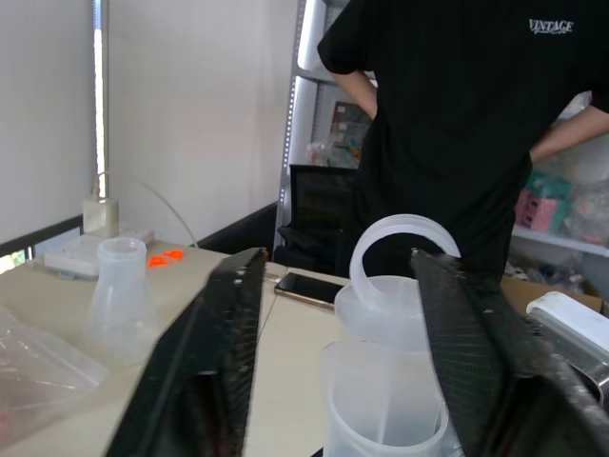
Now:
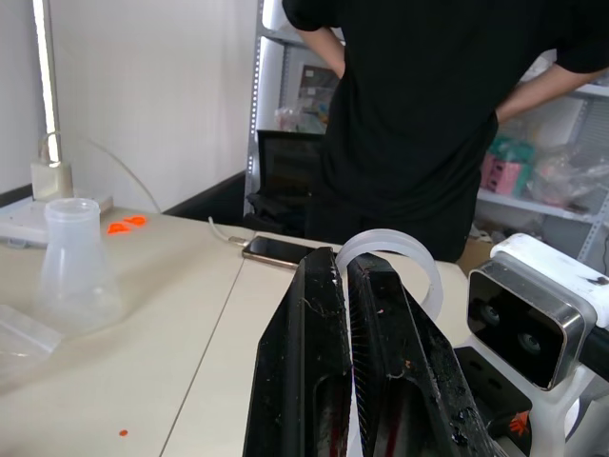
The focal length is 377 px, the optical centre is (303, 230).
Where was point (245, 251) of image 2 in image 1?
[277, 288]
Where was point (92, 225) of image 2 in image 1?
[139, 263]
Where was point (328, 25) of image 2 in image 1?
[361, 69]
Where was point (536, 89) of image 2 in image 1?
[571, 130]
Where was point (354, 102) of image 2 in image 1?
[386, 142]
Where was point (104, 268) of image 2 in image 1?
[146, 303]
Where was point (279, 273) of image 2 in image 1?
[310, 311]
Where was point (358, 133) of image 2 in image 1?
[389, 172]
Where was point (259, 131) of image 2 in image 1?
[291, 166]
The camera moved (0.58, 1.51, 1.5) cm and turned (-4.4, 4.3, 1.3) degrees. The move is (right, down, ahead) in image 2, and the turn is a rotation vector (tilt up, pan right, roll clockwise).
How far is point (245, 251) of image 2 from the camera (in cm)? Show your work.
Same point in image 1: (277, 288)
Lens distortion: small
Corrected for the turn = (277, 288) rotated by (4.4, -4.3, -1.3) degrees = (250, 260)
Disparity in y = 260 − 251 = 9 px, too small to triangulate
Depth by eye ≈ 61.0 cm
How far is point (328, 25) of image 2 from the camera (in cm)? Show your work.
Same point in image 1: (361, 69)
Lens distortion: small
Corrected for the turn = (361, 69) rotated by (4.4, -4.3, -1.3) degrees = (330, 34)
Disparity in y = 34 − 25 = 9 px, too small to triangulate
Depth by eye ≈ 85.3 cm
